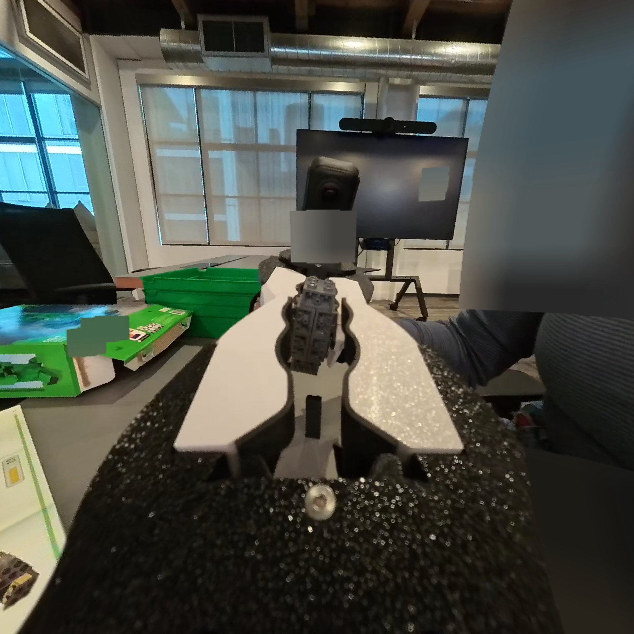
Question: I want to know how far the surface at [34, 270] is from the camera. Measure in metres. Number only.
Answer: 0.974

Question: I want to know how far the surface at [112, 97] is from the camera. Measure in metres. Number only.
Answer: 3.284

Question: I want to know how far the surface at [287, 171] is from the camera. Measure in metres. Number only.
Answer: 3.859

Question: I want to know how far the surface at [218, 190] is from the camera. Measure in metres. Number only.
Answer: 3.899

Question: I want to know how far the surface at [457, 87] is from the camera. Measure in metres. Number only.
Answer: 3.551

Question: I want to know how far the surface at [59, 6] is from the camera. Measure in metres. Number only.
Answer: 2.666

